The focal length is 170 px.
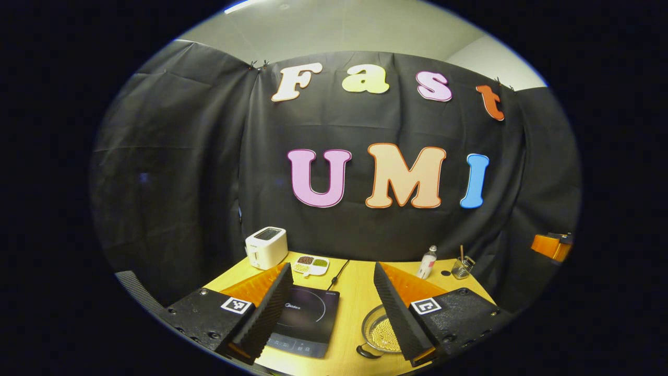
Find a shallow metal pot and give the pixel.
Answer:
(380, 330)

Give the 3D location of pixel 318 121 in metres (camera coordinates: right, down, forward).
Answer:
(-0.072, -0.362, 0.695)

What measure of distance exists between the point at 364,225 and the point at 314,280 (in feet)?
1.146

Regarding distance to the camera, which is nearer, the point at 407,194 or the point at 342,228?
the point at 407,194

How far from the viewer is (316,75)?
0.663m

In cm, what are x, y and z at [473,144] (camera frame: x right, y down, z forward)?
(64.2, -24.8, 54.0)

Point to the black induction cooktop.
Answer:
(305, 318)

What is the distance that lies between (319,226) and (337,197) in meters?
0.186

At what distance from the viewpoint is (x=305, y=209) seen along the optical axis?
2.549 ft

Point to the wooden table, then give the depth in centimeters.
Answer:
[355,297], 49.2 centimeters

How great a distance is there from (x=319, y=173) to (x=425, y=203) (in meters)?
0.487

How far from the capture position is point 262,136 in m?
0.776

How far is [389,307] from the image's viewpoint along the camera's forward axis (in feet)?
0.273

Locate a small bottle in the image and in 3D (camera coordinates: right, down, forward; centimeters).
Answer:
(427,262), at (37.1, 31.9, 53.5)

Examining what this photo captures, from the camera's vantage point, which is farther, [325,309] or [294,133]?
[294,133]

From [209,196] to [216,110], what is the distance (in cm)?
51.2

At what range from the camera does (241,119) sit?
777 millimetres

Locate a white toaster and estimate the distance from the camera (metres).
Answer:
(266, 246), 0.603 metres

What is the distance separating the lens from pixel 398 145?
624 mm

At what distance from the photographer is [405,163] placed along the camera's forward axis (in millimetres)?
624

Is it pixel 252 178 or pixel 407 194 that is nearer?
pixel 407 194

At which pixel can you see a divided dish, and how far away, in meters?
(310, 265), 0.692 meters

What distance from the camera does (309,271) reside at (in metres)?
0.640
